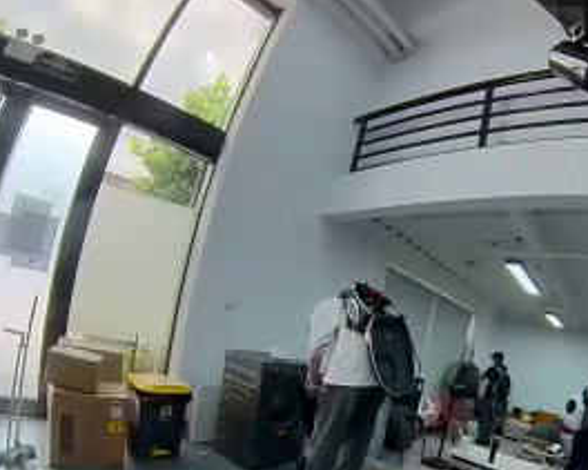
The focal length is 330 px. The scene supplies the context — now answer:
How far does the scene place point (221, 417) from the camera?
2431mm

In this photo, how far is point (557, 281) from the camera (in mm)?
3554

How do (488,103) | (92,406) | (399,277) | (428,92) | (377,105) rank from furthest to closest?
1. (399,277)
2. (377,105)
3. (428,92)
4. (488,103)
5. (92,406)

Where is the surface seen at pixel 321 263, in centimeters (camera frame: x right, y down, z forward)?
(29.6, 30.8, 372.5)

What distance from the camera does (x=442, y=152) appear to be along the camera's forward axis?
3022 mm

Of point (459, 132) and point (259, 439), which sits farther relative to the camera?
point (459, 132)

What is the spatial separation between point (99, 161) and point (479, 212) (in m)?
3.367

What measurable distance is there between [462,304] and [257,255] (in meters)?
4.131

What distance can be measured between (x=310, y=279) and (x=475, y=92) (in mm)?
2491

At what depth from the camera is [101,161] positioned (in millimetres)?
2842

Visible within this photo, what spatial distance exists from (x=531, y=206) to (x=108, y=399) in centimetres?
314.8

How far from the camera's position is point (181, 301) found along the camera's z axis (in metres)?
3.026

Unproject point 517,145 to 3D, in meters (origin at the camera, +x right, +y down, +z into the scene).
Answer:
(1.595, -0.775, 2.241)

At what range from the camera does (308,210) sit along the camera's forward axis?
3.675m

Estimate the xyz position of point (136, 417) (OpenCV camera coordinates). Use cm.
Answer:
(-114.0, 114.7, 205.7)

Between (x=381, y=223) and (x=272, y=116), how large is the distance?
1829 millimetres

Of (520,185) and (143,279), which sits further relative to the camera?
(143,279)

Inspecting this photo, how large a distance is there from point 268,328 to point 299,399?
3.118ft

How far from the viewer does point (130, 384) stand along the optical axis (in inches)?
88.93

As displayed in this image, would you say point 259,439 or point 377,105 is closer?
point 259,439

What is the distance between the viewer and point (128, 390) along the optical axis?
226.0 cm

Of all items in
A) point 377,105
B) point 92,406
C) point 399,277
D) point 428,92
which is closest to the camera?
point 92,406

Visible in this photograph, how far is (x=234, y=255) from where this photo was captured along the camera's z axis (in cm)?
317.7
